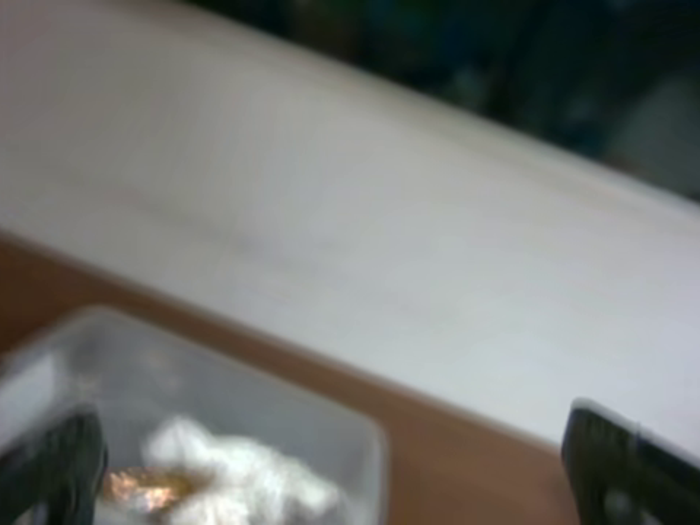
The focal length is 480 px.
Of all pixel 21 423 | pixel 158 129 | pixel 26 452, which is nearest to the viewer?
pixel 26 452

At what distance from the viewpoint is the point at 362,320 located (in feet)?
2.25

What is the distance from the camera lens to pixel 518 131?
1.888 feet

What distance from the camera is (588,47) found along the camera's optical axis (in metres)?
0.54

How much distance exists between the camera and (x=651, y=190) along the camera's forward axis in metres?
0.58

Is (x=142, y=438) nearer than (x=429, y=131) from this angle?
Yes

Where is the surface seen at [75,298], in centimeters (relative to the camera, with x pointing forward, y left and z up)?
(61.9, 36.7, -4.8)

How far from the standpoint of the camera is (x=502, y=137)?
57.8cm

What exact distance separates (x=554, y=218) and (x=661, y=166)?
135 mm

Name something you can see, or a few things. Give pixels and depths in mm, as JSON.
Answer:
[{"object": "tub", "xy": [337, 474], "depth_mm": 483}]

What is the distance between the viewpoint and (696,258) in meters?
0.60

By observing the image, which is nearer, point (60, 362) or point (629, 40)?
point (60, 362)

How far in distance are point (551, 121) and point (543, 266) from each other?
183 millimetres

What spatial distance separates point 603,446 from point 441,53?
1.808ft

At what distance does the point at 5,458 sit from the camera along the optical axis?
0.07 m

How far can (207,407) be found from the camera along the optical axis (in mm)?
481

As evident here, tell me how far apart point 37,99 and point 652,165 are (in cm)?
79.3

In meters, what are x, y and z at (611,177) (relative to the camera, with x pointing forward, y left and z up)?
(0.583, -0.319, 0.104)
